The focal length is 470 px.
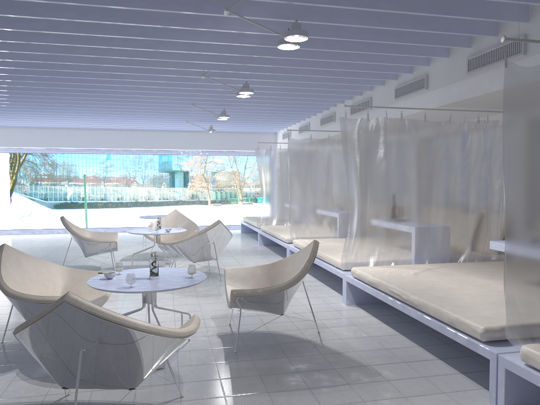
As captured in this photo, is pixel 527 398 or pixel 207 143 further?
pixel 207 143

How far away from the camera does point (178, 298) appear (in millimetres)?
4896

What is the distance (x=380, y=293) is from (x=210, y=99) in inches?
178

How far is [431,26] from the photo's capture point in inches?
150

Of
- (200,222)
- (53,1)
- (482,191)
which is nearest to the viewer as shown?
(53,1)

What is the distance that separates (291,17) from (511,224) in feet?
7.13

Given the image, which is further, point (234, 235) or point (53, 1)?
point (234, 235)

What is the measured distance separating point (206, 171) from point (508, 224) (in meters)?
11.2

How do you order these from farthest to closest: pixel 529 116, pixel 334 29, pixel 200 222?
pixel 200 222
pixel 334 29
pixel 529 116

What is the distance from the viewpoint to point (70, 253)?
800cm

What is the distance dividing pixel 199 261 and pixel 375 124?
2.76 m

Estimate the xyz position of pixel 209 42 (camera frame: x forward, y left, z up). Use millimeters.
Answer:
(4151, 536, 1416)

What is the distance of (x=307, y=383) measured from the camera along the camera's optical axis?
9.34 ft

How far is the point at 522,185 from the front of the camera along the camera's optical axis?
2.49 meters

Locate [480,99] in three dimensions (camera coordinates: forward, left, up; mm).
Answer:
(4407, -1985, 971)

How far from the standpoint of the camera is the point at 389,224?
4737 mm

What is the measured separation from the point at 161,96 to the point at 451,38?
408cm

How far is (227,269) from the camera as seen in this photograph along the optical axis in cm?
406

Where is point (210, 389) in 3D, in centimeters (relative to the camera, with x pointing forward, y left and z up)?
(275, 35, -110)

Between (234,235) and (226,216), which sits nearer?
(234,235)

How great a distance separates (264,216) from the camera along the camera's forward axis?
8.96 m

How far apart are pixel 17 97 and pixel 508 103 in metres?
6.85

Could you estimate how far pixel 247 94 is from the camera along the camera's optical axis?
543cm
